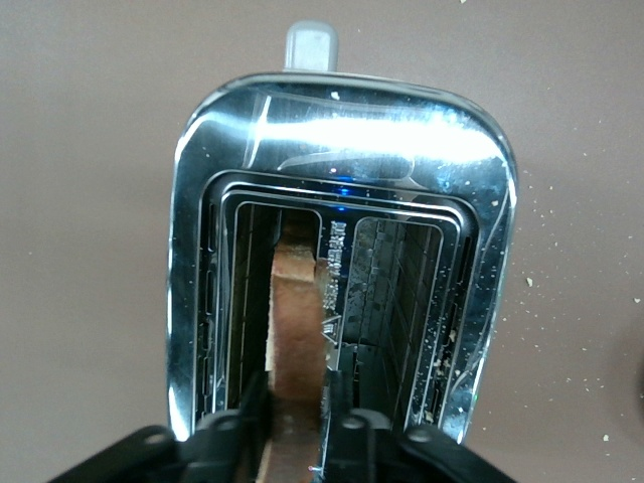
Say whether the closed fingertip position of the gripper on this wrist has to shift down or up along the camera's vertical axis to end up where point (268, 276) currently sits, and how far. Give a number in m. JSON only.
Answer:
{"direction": "up", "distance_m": 0.046}

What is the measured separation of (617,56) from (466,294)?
0.27 m

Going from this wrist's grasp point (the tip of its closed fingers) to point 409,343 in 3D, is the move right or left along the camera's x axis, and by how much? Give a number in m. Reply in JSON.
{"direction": "right", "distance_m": 0.051}

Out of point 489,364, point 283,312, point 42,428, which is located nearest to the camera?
point 283,312

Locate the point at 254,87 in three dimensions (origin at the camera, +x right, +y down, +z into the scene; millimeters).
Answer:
(-28, -63, 155)

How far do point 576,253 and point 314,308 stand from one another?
0.30m

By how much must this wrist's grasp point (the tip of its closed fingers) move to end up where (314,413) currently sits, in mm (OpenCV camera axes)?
(7, -4, -28)

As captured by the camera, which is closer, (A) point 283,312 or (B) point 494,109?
(A) point 283,312

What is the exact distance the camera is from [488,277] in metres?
0.17

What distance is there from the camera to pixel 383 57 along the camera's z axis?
1.032 feet

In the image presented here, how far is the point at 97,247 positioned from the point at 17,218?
0.08 m

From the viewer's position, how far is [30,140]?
35.1 centimetres

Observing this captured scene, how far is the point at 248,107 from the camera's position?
0.511 ft

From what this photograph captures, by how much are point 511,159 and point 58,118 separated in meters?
0.37

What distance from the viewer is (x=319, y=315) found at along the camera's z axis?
0.469 feet

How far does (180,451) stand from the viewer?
0.356 feet

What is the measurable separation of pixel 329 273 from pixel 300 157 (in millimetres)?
51

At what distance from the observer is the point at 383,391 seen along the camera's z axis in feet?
0.78

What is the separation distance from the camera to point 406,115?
0.15 m

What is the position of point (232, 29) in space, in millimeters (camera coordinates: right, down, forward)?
(-76, -177, 317)

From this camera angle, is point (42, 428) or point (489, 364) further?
point (42, 428)

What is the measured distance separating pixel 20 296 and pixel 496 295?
1.452 feet

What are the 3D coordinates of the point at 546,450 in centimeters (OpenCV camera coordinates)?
(22.6, 20.8, 39.3)

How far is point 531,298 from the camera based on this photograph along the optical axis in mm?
355

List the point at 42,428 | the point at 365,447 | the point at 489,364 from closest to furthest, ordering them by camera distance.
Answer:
the point at 365,447
the point at 489,364
the point at 42,428

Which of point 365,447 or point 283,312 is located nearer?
point 365,447

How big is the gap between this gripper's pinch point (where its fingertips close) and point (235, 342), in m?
0.04
